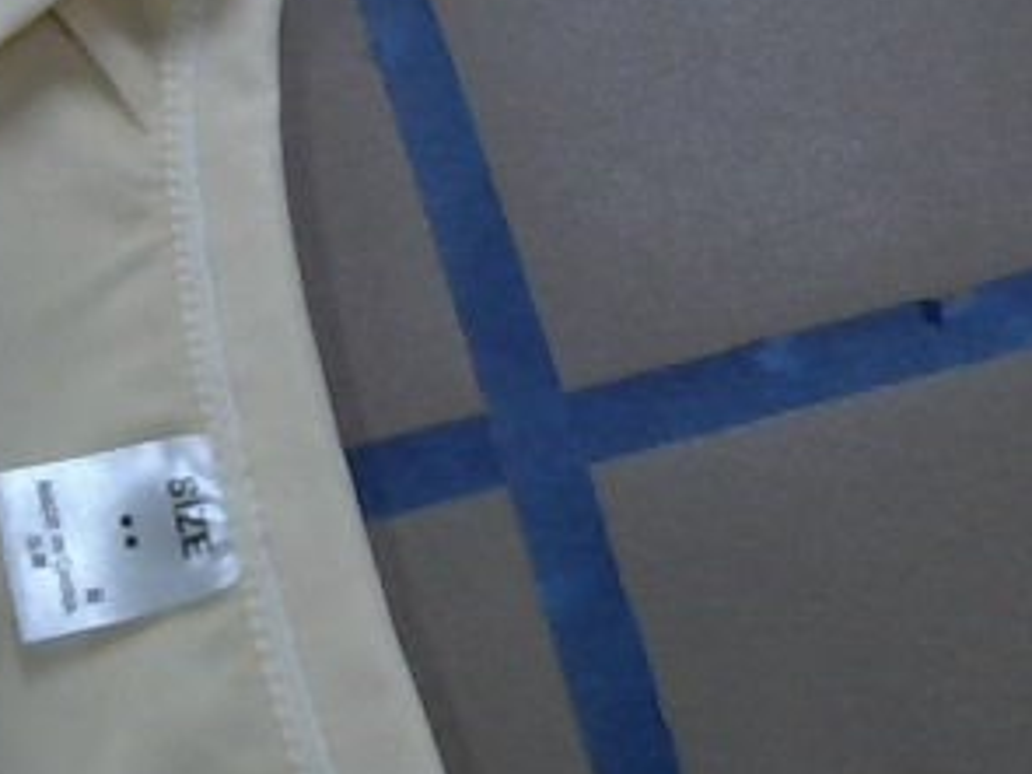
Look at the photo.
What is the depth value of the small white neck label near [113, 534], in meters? 0.192m.
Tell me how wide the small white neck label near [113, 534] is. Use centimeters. 2.6cm.
